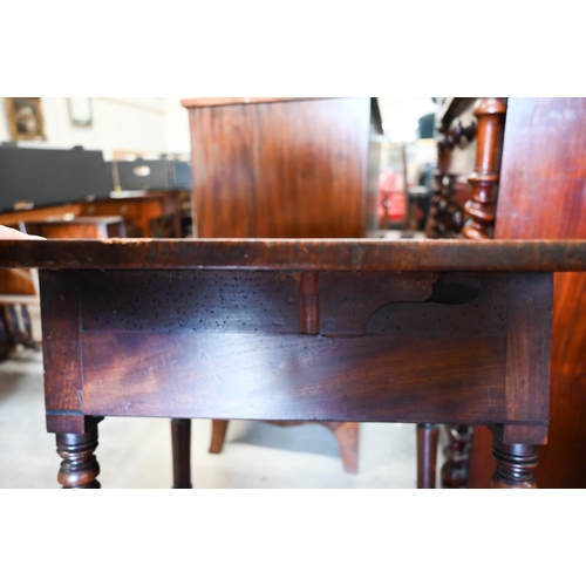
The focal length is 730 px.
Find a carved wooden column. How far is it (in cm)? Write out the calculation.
Pixel: (485, 169)
Endpoints: (477, 239), (493, 97)
Apparent span = √((493 − 477)² + (239 − 97)²) = 143 px
True span ≈ 33.3 cm
Distance = focal length × true span / apparent span = 730 × 33.3 / 143 = 170.0 cm
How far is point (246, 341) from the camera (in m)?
1.324
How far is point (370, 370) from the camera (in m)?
1.322
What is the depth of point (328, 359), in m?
1.323
